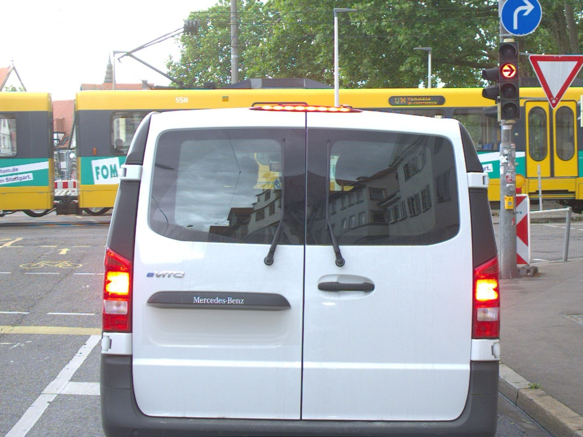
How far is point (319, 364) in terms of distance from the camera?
5448 millimetres

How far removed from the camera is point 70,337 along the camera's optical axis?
38.2 ft

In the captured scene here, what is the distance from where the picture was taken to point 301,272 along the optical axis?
5.44 metres

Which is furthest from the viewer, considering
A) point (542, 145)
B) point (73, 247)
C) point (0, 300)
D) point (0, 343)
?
point (542, 145)

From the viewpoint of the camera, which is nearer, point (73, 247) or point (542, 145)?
point (73, 247)

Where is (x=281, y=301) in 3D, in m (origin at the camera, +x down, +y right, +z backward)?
(0.36, -0.05, -5.44)

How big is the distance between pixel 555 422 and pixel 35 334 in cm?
570

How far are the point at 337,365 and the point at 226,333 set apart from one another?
0.51 meters

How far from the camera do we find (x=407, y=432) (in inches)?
216

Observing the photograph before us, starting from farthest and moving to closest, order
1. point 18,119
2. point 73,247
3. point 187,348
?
1. point 18,119
2. point 73,247
3. point 187,348

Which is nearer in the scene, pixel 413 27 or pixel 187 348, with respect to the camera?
pixel 187 348

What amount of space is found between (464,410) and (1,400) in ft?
13.8

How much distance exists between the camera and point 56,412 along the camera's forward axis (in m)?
8.20

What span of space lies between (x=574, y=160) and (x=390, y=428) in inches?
1126

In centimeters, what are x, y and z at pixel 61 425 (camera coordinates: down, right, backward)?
(130, -146, -792)

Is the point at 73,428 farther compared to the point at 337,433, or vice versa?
the point at 73,428

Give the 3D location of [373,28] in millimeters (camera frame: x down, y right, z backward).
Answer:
(-6636, 2884, -43962)

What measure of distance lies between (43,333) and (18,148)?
20.5 metres

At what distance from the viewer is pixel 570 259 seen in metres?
22.4

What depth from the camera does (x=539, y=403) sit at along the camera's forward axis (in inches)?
325

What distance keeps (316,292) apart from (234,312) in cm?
37

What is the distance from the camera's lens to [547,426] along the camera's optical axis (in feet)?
26.0

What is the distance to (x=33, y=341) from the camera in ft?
37.6
